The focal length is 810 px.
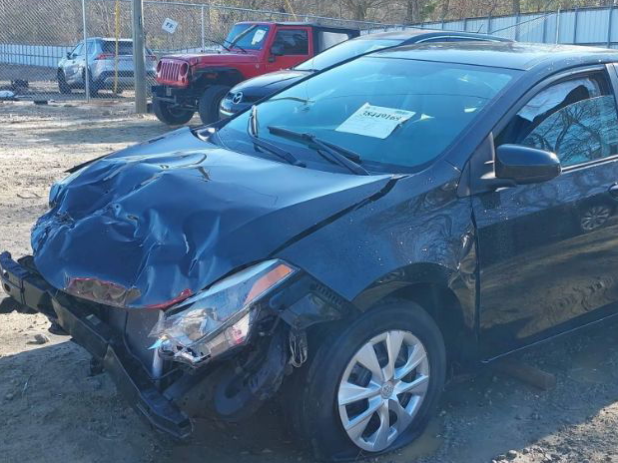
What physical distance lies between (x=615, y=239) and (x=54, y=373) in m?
3.01

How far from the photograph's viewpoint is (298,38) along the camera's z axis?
1542 centimetres

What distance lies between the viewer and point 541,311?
395 centimetres

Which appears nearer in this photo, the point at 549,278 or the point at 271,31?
the point at 549,278

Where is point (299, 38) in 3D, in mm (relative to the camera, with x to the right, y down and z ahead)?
(-183, -3691, 15435)

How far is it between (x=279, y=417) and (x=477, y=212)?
125cm

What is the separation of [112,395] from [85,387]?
0.17m

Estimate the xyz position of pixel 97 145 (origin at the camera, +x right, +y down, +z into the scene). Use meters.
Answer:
(-3.17, -1.31, 12.54)

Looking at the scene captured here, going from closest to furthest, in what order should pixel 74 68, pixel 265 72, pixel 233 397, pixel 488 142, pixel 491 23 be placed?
pixel 233 397 < pixel 488 142 < pixel 265 72 < pixel 74 68 < pixel 491 23

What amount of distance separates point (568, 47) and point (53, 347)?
3.42 m

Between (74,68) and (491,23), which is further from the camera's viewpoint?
(491,23)

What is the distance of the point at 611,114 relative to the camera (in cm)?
434

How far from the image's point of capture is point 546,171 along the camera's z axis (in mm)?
3608

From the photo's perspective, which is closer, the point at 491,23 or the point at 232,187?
the point at 232,187

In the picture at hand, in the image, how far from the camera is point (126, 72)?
21.5m

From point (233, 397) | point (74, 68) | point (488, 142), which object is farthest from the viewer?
point (74, 68)

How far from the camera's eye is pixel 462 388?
4.22 m

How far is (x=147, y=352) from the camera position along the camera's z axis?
129 inches

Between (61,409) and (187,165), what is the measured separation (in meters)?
1.29

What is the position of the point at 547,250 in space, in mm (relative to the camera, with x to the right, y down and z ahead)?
(1167, 96, 3879)

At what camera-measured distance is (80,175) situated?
414cm

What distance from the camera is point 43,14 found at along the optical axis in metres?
25.8

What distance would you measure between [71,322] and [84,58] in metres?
18.6
